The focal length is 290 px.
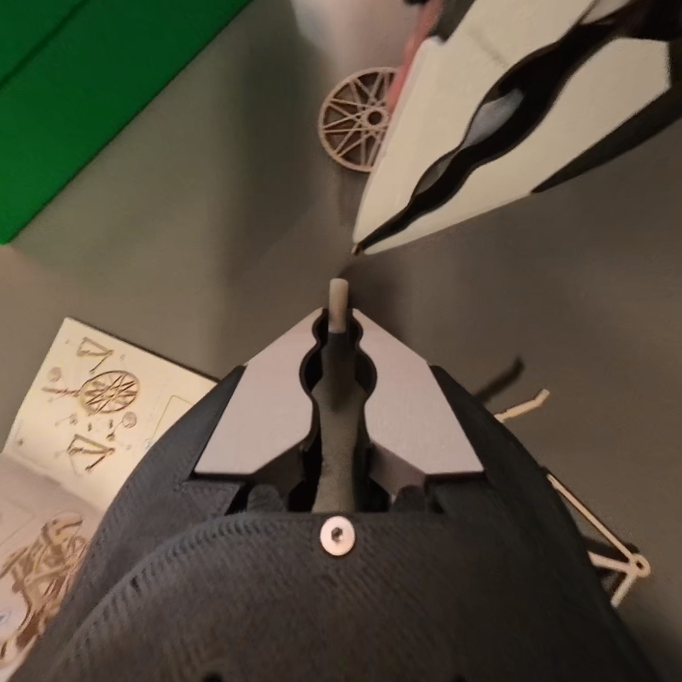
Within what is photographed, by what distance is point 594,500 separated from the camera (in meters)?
0.128

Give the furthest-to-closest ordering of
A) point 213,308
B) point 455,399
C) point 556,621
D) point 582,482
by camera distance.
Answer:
point 213,308
point 582,482
point 455,399
point 556,621

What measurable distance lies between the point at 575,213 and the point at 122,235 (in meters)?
0.259

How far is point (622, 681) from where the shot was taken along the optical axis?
37 mm

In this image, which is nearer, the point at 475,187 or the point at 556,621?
the point at 556,621

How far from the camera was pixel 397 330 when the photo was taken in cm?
15.0

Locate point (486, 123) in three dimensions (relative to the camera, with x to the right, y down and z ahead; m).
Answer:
(0.058, -0.086, 0.113)

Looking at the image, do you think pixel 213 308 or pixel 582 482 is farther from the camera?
pixel 213 308

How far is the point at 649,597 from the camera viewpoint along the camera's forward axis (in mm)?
120

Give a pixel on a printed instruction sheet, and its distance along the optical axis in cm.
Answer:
(92,398), 16.7 cm

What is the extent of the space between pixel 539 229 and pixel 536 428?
100mm

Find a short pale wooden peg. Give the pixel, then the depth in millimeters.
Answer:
[338,299], 148 millimeters

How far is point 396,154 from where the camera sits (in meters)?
0.097

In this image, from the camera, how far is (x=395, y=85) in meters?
0.119

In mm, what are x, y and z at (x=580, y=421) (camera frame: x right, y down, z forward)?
(112, 38, 133)

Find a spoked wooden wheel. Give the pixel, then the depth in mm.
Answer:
(354, 122), 169 mm

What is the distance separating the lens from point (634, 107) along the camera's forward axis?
88 mm

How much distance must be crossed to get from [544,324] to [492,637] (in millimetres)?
138

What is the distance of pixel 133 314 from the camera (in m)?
0.171

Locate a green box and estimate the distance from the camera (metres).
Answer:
(92,92), 0.163 metres

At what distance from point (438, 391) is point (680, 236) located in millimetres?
158
